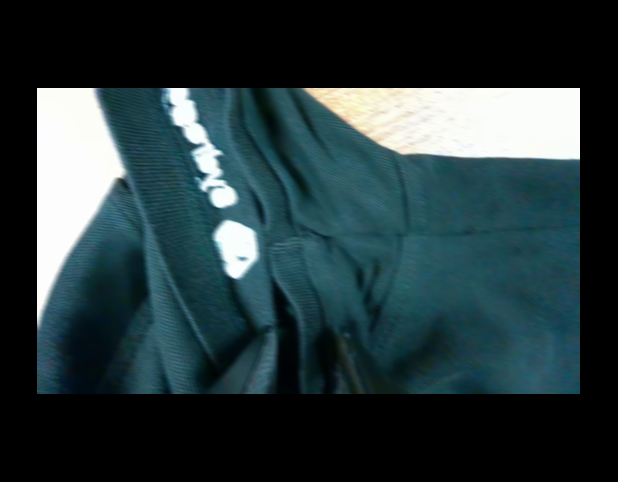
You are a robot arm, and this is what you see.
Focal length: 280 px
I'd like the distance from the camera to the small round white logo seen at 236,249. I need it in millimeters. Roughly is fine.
98
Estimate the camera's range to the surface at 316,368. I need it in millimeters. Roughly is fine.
98
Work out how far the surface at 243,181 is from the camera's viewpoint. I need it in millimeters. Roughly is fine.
99
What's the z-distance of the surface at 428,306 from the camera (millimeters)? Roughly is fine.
110
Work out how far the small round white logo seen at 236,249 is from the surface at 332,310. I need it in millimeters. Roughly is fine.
41
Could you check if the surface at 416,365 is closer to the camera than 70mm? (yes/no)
no
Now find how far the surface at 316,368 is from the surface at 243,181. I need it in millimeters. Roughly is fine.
72
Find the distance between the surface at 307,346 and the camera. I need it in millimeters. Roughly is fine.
96
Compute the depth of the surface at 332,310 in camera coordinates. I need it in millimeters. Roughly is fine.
99
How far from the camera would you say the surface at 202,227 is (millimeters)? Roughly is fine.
95
